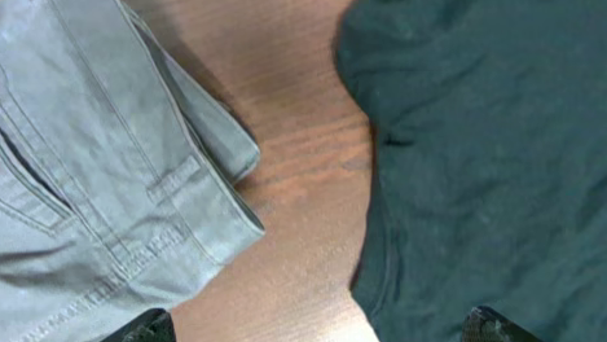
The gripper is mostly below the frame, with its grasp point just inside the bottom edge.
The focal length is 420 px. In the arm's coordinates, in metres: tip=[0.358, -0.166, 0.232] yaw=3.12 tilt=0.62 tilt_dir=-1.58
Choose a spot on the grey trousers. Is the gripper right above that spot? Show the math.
Grey trousers: pixel (79, 219)
Where the gripper would land: (321, 274)
Error right in the picture ≈ -0.153 m
Error up in the picture ≈ 0.036 m
Picture right, in the arm's axes = (cos(yaw), sin(yaw)) = (cos(3.12), sin(3.12)) = (-1.000, 0.022)
Picture up, in the arm's axes = (-sin(yaw), cos(yaw)) = (-0.022, -1.000)
Move = error right · picture right + error up · picture up = -0.153 · (-1.000, 0.022) + 0.036 · (-0.022, -1.000) = (0.152, -0.039) m
Goal = tip + move = (0.358, -0.166) + (0.152, -0.039) = (0.510, -0.205) m
Distance to move = √(0.152² + (-0.039)²) = 0.157 m
Lined up (within 0.02 m)? 0.157 ≥ 0.02, so no
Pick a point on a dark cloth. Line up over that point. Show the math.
Dark cloth: pixel (533, 69)
Where the gripper would land: (321, 274)
Error right in the picture ≈ 0.174 m
Error up in the picture ≈ 0.167 m
Picture right, in the arm's axes = (cos(yaw), sin(yaw)) = (cos(3.12), sin(3.12)) = (-1.000, 0.022)
Picture up, in the arm's axes = (-sin(yaw), cos(yaw)) = (-0.022, -1.000)
Move = error right · picture right + error up · picture up = 0.174 · (-1.000, 0.022) + 0.167 · (-0.022, -1.000) = (-0.178, -0.163) m
Goal = tip + move = (0.358, -0.166) + (-0.178, -0.163) = (0.180, -0.329) m
Distance to move = √((-0.178)² + (-0.163)²) = 0.241 m
Already lined up (within 0.02 m)? 0.241 ≥ 0.02, so no
